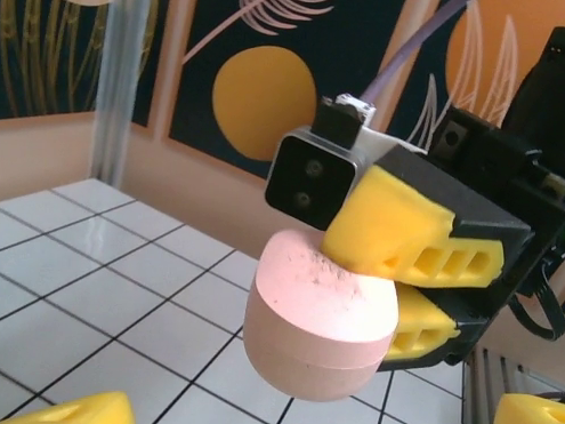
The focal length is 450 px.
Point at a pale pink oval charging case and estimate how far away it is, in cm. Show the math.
Position in the image: (321, 324)
Edge pixels: (248, 293), (389, 345)
Size in the image = sqrt((389 - 248)**2 + (345 - 293)**2) = 150 px
True size ~ 3.9 cm
Distance from the camera = focal length * true size / size in the image = 450 * 3.9 / 150 = 11.7 cm
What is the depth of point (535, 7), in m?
0.57
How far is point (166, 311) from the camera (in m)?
0.56
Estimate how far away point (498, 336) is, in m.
0.73
